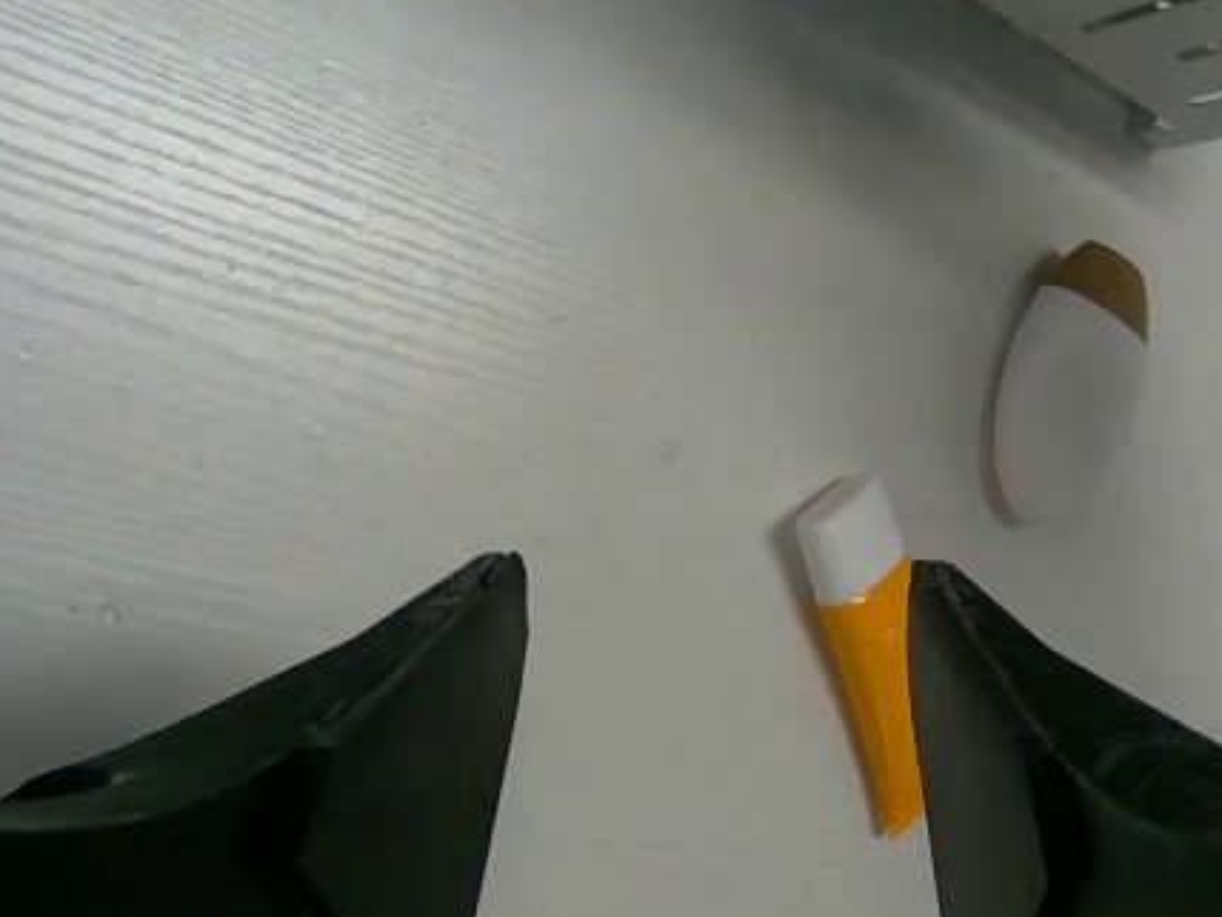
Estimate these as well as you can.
* **Euclidean the white cap at (852, 541)–the sponge at (1069, 384):** 107 mm
* **real length of the sponge at (1069, 384):** 98 mm
* **proximity winner the sponge at (1069, 384) vs the white cap at (852, 541):** the white cap
